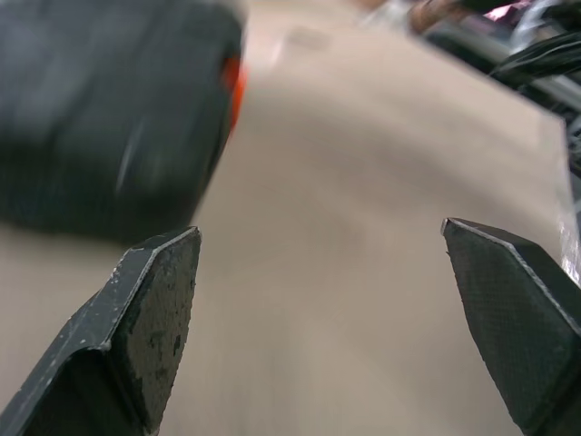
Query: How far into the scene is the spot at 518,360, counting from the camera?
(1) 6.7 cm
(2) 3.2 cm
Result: 1
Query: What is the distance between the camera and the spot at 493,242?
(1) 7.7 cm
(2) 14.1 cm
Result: 1
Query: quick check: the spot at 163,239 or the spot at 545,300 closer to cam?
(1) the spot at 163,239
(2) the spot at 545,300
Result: 2
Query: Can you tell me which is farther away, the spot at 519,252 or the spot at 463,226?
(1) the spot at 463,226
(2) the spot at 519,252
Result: 1
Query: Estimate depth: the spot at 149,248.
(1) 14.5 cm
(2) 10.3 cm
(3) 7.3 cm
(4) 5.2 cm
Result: 3
